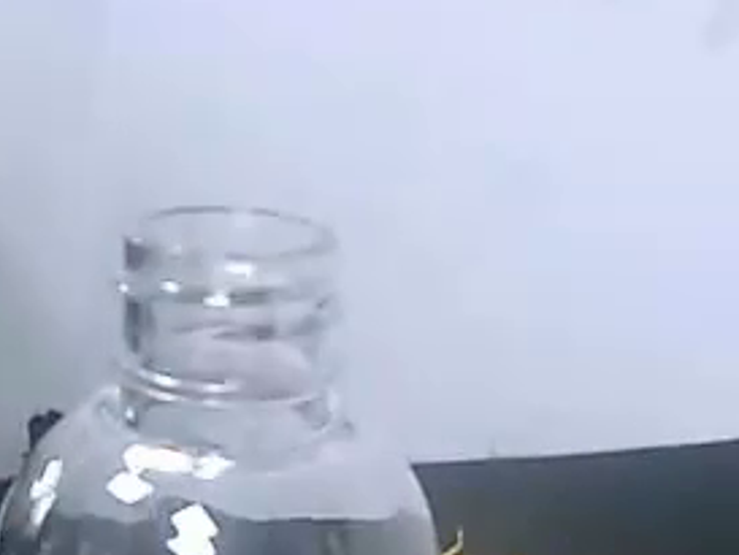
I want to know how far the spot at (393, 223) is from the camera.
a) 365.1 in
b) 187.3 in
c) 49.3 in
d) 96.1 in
c)
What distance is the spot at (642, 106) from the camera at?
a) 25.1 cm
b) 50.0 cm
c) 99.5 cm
c)
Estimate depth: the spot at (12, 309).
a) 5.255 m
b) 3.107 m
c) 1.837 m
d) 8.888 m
c)
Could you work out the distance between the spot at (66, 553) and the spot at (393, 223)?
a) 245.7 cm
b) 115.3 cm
b)
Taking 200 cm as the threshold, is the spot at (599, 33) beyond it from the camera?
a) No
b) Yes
a)
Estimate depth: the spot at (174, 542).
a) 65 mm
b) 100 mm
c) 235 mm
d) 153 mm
b)
